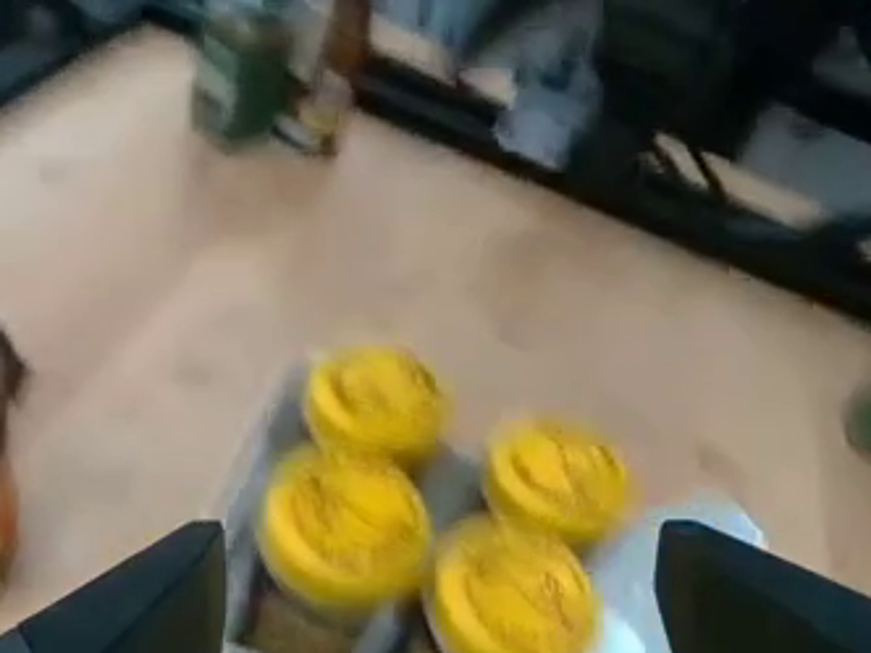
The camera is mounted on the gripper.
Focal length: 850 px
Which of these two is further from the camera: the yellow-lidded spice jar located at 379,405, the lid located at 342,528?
the yellow-lidded spice jar
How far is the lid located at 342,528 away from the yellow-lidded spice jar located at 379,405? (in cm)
5.2 centimeters
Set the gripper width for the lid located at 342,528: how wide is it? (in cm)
4.5 centimeters
